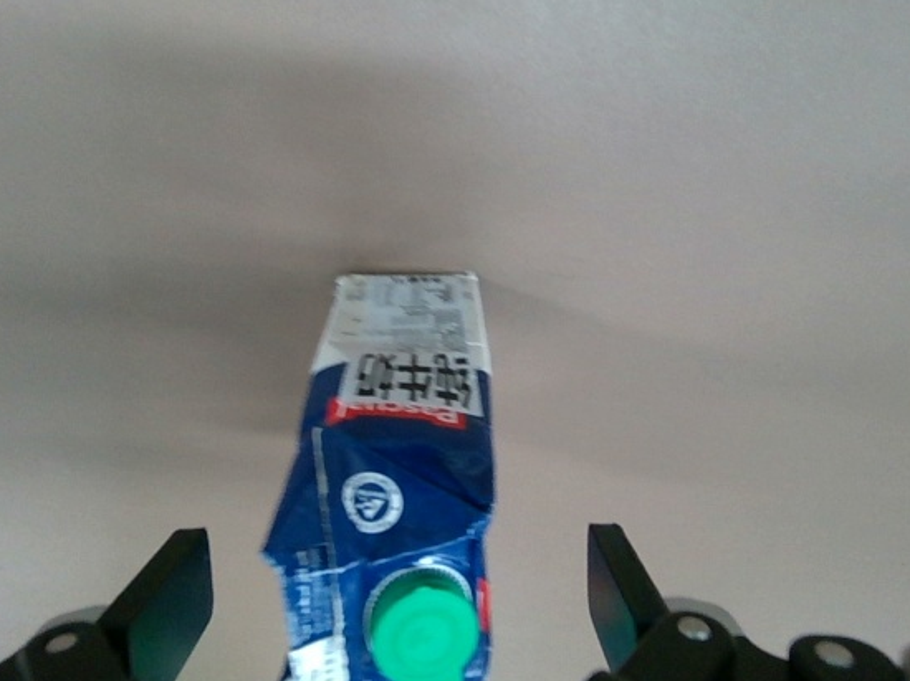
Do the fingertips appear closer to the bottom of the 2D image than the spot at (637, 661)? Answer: no
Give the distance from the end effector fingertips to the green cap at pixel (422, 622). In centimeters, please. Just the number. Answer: 3.1
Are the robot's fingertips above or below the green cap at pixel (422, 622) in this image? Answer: above
